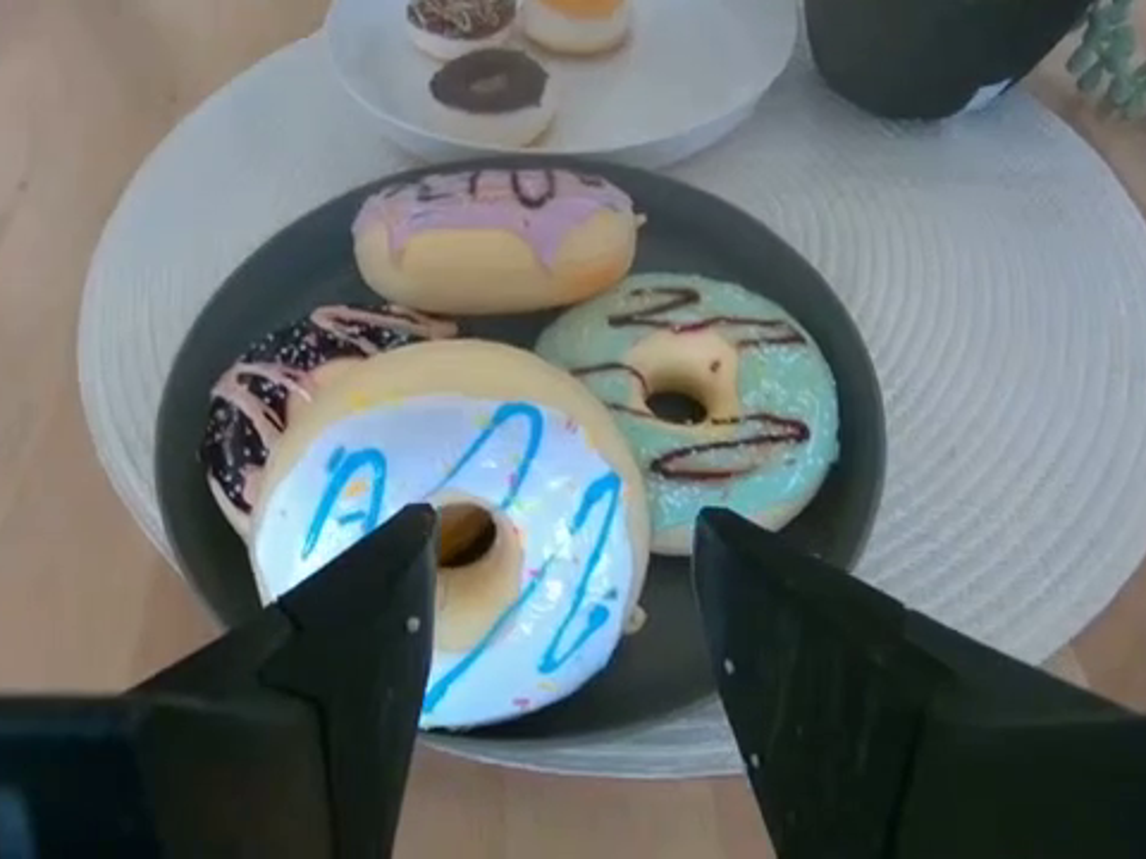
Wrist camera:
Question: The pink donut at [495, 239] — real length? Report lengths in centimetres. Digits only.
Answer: 7.9

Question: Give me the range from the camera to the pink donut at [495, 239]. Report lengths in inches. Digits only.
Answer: 8.0

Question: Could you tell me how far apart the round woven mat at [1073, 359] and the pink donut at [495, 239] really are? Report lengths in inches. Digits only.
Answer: 7.1

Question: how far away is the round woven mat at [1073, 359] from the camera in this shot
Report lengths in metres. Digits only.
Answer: 0.233

